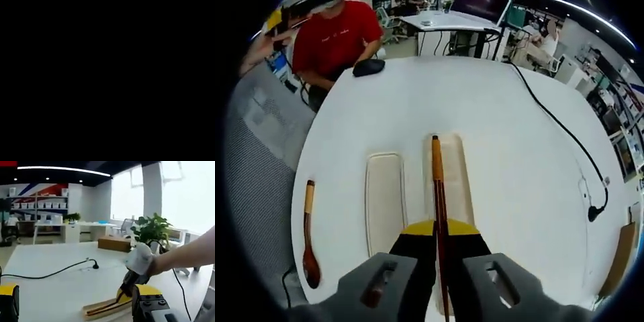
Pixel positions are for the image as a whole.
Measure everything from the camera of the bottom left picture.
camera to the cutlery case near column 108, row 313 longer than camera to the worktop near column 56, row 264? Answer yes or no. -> No
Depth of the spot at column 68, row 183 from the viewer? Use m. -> Approx. 5.065 m
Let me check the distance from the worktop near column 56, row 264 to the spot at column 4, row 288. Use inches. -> Approx. 24.1 in
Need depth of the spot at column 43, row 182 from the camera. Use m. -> Approx. 4.419 m
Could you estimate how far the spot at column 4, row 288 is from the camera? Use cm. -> Approx. 6.6 cm
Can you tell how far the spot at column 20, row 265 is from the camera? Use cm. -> Approx. 53.2 cm
